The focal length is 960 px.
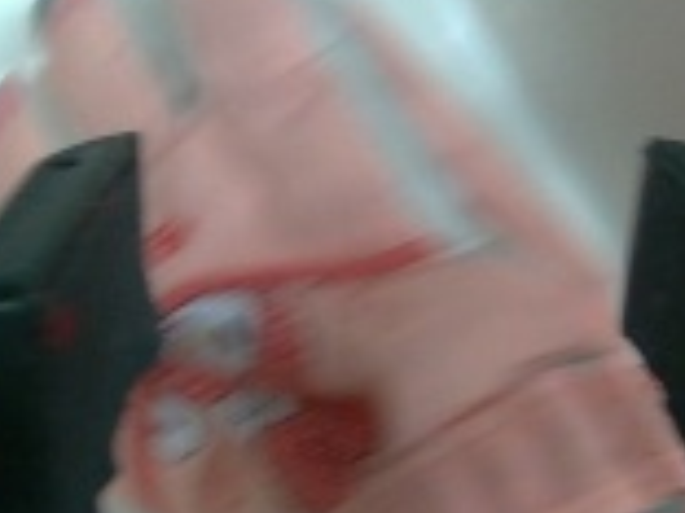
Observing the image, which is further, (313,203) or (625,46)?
(625,46)

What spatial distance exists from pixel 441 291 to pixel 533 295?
0.54 inches

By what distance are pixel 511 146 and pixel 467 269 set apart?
5.51 inches

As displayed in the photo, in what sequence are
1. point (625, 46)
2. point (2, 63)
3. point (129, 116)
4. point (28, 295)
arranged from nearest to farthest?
1. point (28, 295)
2. point (129, 116)
3. point (625, 46)
4. point (2, 63)

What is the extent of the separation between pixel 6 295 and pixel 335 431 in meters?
0.084

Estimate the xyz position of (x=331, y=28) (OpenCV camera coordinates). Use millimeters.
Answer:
(-2, -41, 167)

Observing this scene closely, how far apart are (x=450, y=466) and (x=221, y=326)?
0.146 feet

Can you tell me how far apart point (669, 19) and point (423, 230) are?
96 mm

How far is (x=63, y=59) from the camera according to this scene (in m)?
0.197

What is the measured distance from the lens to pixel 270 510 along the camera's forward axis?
0.503 ft

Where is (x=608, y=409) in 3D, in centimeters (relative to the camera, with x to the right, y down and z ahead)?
(3.6, 2.1, 13.3)

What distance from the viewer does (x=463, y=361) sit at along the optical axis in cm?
13.9

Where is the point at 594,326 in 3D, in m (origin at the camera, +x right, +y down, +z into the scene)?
(0.037, 0.010, 0.143)

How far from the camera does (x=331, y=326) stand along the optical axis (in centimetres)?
15.0

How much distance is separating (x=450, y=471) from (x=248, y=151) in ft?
0.205

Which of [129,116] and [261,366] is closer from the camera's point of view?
[261,366]

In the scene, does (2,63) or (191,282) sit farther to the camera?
(2,63)

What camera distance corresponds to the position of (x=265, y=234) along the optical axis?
156 millimetres

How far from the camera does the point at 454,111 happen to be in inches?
6.80

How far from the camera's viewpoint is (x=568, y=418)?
5.20 inches

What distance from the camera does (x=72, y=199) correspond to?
0.084 metres

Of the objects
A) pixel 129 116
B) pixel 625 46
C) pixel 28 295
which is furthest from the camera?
pixel 625 46

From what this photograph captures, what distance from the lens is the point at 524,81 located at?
11.05 inches
